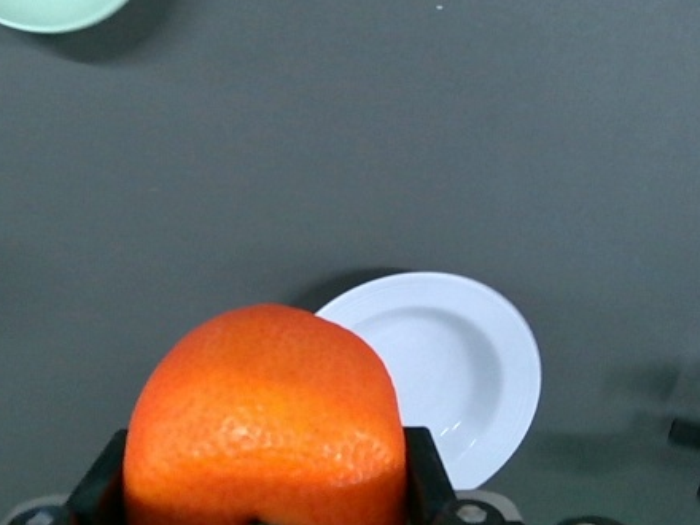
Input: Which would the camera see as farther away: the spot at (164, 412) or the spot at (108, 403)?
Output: spot at (108, 403)
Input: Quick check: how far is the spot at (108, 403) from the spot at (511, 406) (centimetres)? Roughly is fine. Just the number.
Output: 33
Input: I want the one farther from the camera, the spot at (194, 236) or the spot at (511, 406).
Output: spot at (511, 406)
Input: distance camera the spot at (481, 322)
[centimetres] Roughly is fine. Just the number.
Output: 49
